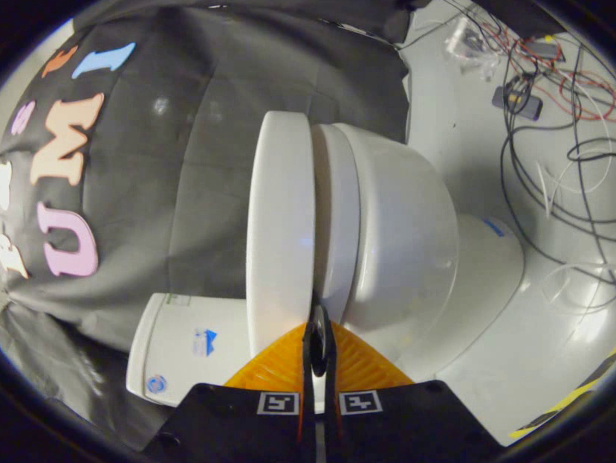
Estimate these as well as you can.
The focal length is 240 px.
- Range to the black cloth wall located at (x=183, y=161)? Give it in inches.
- 24.5 in.
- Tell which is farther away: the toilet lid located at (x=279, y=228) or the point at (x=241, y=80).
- The point at (x=241, y=80).
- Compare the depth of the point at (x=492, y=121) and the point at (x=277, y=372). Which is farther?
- The point at (x=492, y=121).
